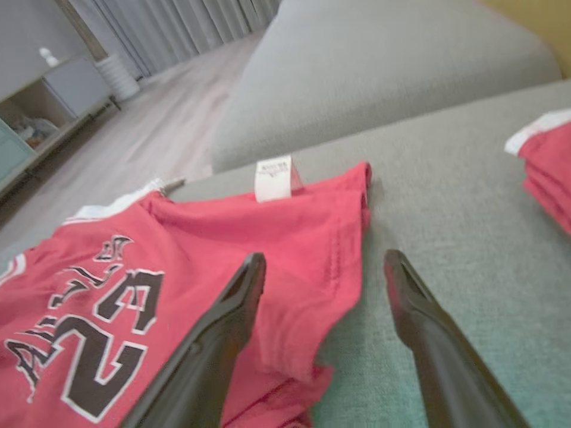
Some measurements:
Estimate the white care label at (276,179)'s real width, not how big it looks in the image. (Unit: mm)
31 millimetres.

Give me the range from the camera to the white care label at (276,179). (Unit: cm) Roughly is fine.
20 centimetres.

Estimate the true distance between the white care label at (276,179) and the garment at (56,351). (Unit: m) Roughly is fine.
0.17 metres.

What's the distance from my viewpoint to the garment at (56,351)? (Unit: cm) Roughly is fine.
17 centimetres.

